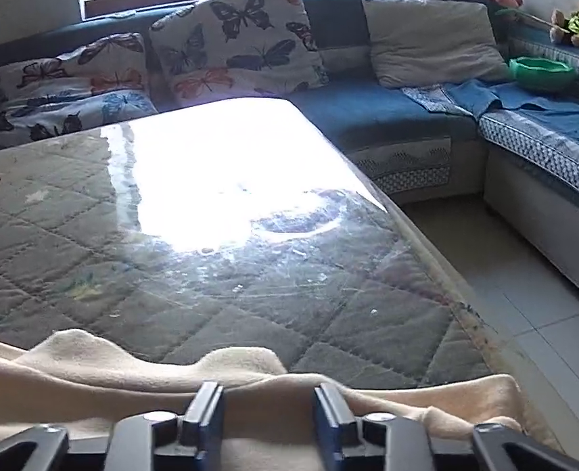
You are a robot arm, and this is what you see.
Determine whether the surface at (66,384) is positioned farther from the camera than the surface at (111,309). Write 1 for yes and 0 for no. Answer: 0
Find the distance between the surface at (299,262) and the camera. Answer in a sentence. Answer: The surface at (299,262) has a depth from the camera of 26.8 cm.
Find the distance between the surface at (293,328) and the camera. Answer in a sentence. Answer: In camera coordinates, the surface at (293,328) has a depth of 22.4 cm.
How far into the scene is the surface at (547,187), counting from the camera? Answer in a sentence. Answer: The distance from the camera to the surface at (547,187) is 130.6 cm.
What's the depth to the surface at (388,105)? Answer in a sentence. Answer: In camera coordinates, the surface at (388,105) has a depth of 164.3 cm.
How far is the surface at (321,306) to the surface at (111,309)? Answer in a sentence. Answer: Taking depth into account, the surface at (321,306) and the surface at (111,309) are 10.6 cm apart.
